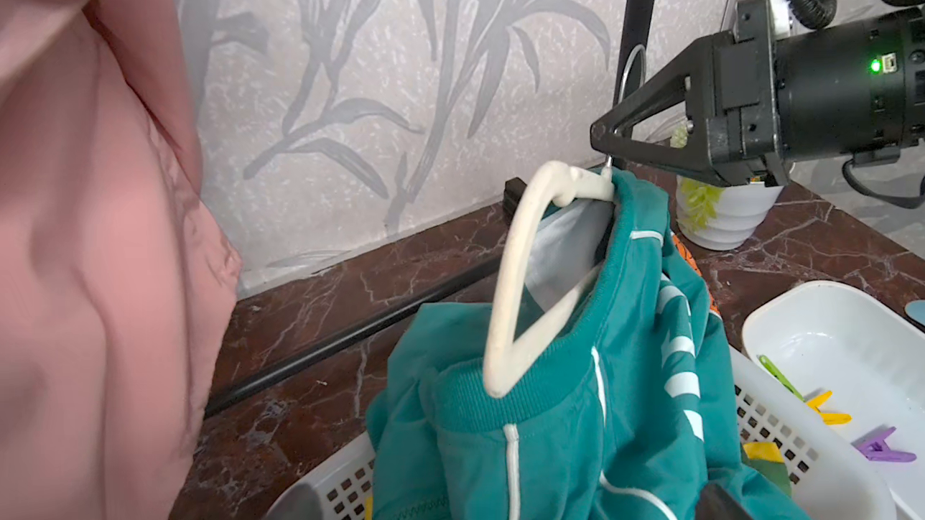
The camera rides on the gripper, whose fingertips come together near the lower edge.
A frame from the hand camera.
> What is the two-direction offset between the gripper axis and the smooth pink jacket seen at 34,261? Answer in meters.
Left: 0.26 m and down: 0.04 m
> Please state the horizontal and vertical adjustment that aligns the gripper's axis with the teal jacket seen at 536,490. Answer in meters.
Right: 0.01 m and down: 0.09 m
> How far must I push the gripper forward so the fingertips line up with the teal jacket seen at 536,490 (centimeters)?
~7 cm
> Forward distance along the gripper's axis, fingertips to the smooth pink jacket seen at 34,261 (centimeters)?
~17 cm
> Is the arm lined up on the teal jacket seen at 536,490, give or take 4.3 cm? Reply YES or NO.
NO
